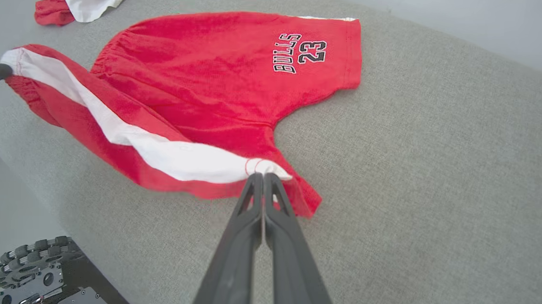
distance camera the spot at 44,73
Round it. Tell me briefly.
Estimated at 19 cm.
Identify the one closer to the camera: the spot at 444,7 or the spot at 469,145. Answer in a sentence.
That would be the spot at 469,145.
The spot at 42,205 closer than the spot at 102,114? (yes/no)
no
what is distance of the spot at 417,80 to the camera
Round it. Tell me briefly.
Around 27 cm.
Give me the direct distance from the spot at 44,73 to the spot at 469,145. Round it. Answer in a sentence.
I'd say 39 cm.
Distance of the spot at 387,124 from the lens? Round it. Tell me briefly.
Roughly 25 cm.
